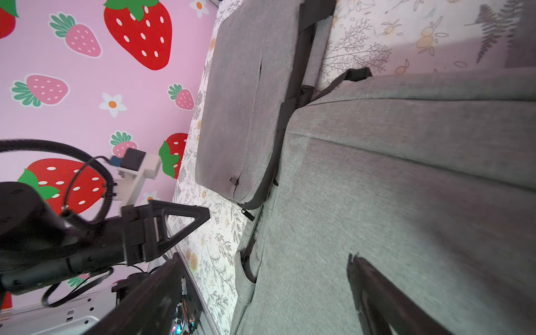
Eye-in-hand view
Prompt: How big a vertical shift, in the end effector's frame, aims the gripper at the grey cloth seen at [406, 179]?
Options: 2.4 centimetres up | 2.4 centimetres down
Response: 2.4 centimetres up

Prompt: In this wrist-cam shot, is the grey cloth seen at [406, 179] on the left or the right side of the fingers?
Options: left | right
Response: right

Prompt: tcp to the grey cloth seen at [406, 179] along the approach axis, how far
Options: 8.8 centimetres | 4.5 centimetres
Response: 4.5 centimetres

